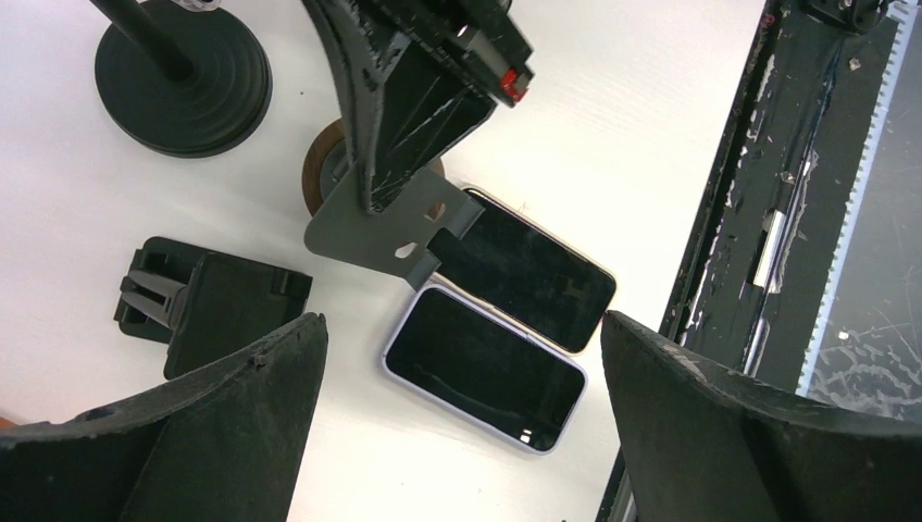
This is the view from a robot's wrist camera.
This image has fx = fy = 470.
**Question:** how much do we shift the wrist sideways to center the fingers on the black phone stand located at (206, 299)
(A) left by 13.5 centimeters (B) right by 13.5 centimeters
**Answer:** A

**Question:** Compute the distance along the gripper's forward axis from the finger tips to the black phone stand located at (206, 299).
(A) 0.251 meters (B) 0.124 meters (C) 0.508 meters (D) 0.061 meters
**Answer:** D

